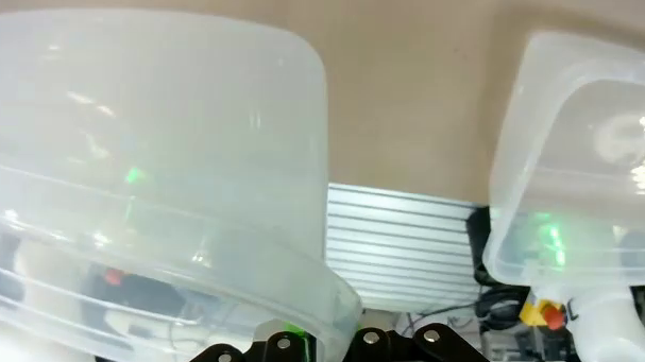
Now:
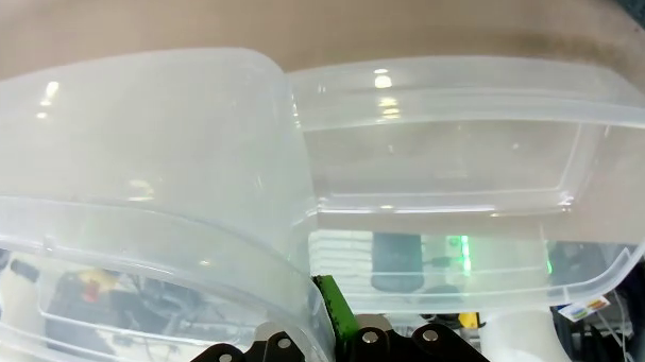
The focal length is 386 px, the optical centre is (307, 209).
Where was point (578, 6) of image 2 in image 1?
out of view
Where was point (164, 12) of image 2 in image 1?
out of view
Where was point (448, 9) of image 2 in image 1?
out of view
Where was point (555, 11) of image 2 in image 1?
out of view
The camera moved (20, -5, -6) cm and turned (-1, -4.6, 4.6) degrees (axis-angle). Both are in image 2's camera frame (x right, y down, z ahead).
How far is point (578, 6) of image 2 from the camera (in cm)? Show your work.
Match in image 1: out of view, so can't triangulate
Estimated depth ≈ 19.5 cm
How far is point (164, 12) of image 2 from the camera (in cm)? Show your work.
Match in image 1: out of view, so can't triangulate
Estimated depth ≈ 24.5 cm
